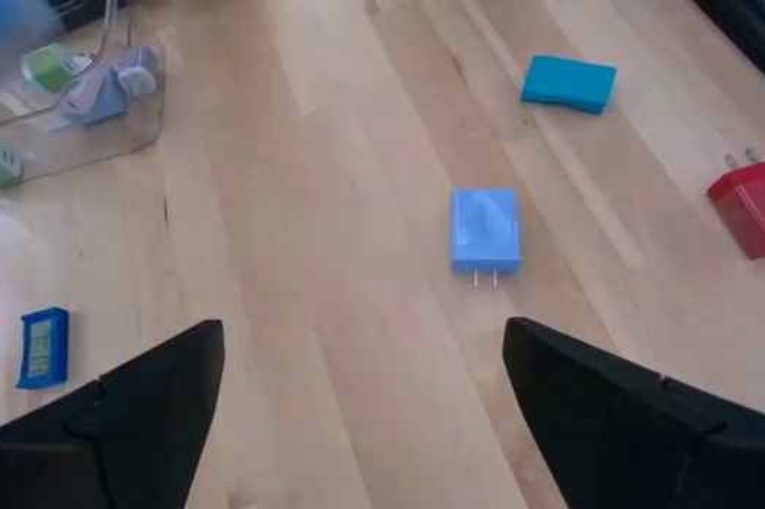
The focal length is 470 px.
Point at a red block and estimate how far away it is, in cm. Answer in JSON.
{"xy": [752, 194], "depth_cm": 29.8}
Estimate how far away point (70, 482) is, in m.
0.054
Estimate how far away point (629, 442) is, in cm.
6.9
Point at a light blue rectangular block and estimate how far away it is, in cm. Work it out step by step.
Position in the image: (483, 208)
Endpoints: (486, 189), (486, 271)
Apparent size = 271 - 189 = 82 px
Real size ~ 5.9 cm
Depth = focal length * real size / apparent size = 470 * 5.9 / 82 = 33.8 cm
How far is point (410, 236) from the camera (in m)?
0.367
